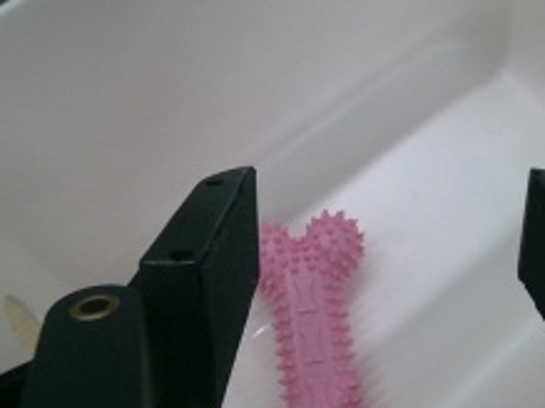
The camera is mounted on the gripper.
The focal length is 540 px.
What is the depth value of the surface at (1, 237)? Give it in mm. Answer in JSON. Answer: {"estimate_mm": 185}
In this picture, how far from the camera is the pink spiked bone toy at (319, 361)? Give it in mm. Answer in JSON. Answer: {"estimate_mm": 220}
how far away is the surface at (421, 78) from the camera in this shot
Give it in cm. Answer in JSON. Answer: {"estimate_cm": 29.1}
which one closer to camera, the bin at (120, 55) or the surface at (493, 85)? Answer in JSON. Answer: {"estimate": "bin at (120, 55)"}
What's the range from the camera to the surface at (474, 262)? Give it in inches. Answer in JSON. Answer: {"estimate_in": 10.0}
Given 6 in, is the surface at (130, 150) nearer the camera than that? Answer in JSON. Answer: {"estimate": false}
